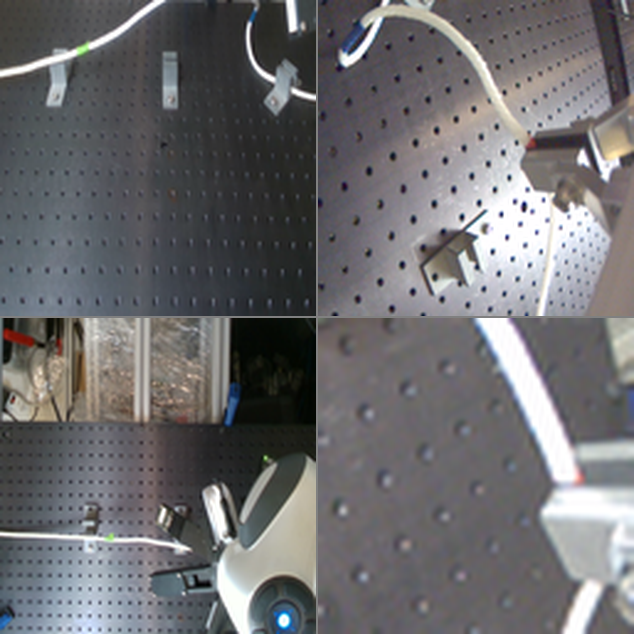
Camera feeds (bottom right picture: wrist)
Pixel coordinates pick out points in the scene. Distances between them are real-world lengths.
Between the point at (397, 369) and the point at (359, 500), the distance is 0.050 metres.
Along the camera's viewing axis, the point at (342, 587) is 0.250 metres out.
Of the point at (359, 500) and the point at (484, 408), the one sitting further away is the point at (484, 408).
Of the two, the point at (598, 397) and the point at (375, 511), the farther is the point at (598, 397).
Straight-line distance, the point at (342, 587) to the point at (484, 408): 0.103 metres.
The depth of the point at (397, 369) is 0.269 metres.
